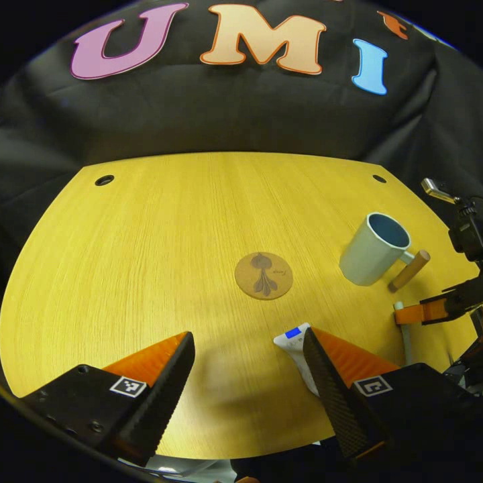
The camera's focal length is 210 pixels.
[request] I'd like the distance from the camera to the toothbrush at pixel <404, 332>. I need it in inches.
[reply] It's 8.0 in away.
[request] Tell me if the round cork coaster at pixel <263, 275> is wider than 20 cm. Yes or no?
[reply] No
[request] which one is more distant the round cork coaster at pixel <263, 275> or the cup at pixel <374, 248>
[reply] The round cork coaster is the farther one.
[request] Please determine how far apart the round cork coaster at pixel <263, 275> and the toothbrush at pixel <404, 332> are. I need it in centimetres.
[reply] It's about 21.2 cm.
